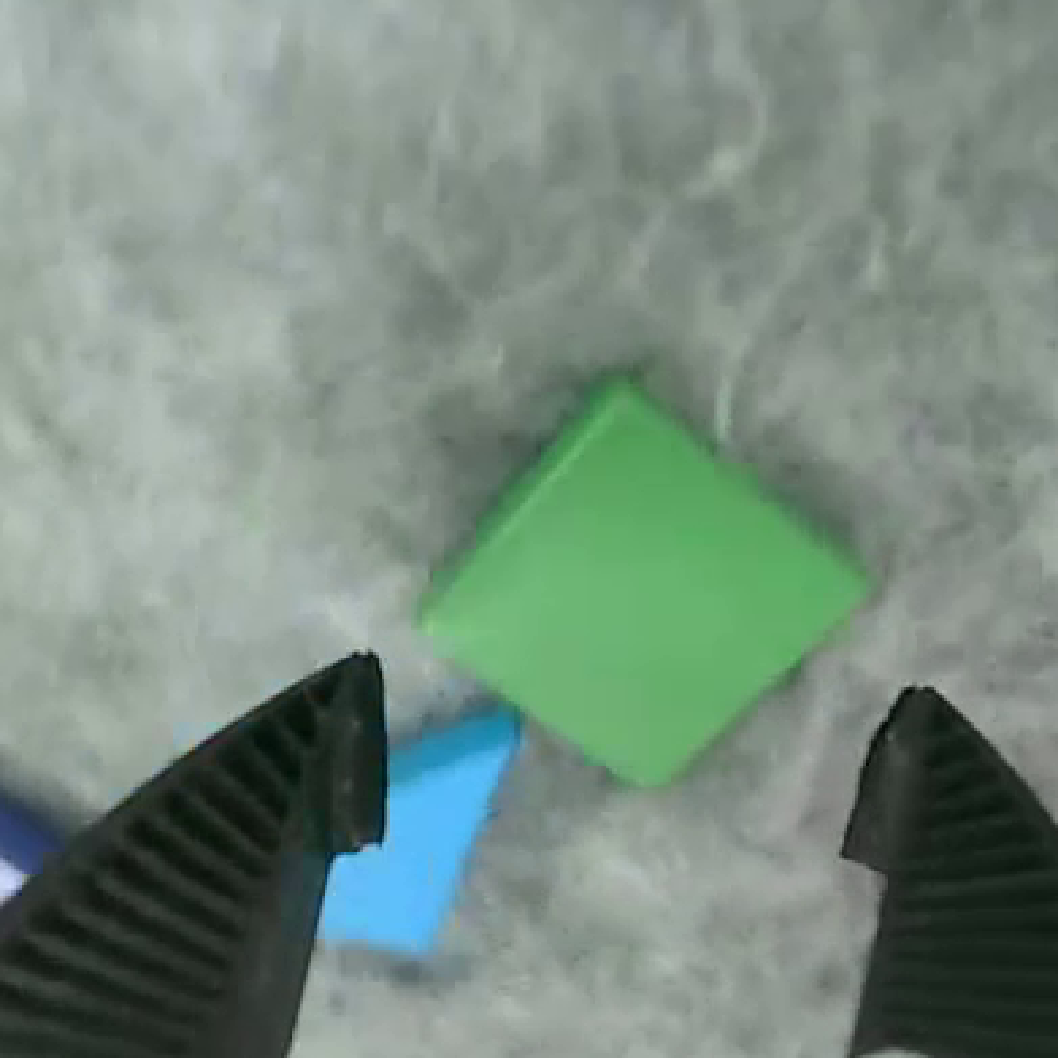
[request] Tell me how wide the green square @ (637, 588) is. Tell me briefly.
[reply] Side to side, the width of the green square @ (637, 588) is about 3.7 cm.
